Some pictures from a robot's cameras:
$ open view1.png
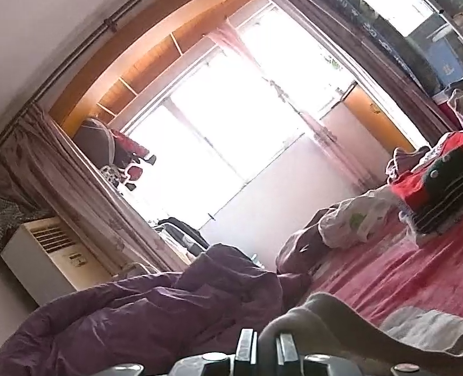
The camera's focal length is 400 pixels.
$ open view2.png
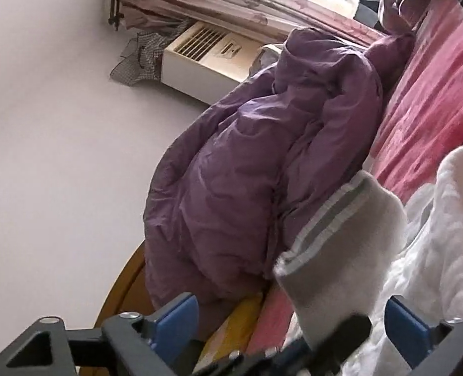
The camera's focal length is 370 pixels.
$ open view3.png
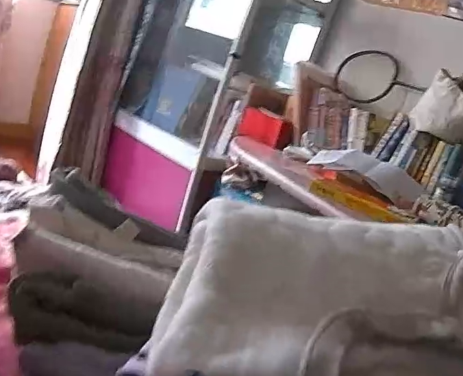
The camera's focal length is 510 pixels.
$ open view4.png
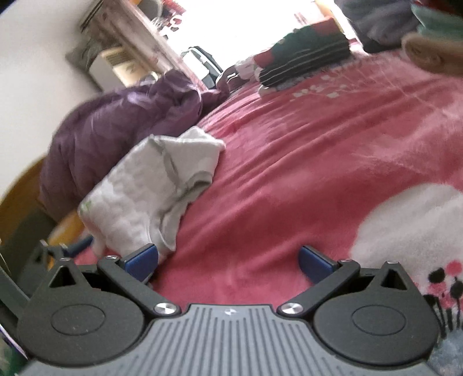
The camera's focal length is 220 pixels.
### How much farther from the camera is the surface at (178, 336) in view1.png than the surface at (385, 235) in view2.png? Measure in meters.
0.72 metres

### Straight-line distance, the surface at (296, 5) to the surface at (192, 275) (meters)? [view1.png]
2.10 metres

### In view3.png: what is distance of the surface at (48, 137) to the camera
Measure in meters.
2.20 metres

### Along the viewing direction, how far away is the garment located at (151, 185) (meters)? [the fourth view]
0.31 metres

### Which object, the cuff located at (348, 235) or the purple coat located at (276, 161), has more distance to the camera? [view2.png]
The purple coat

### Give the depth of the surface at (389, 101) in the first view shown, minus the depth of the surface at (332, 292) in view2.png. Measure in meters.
2.26 metres

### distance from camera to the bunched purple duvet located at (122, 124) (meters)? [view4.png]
0.75 metres

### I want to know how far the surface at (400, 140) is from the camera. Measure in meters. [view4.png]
0.13 metres

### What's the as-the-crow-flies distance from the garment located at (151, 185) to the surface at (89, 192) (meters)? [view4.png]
0.79 metres

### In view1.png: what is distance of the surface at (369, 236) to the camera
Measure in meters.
0.99 metres

